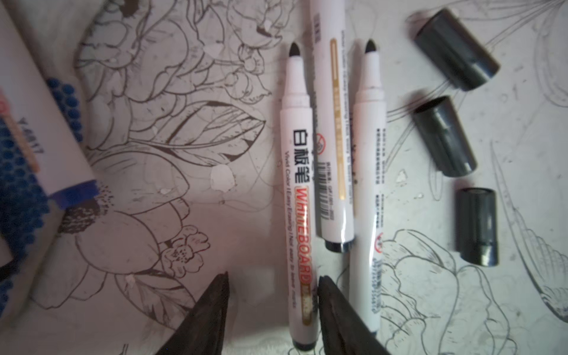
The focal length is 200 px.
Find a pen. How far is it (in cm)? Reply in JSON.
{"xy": [369, 109], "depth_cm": 8.3}
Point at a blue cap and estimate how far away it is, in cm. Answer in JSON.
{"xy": [68, 197], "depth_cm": 7.1}
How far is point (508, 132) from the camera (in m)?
0.103
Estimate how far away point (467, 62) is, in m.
0.086
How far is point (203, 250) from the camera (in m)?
0.095
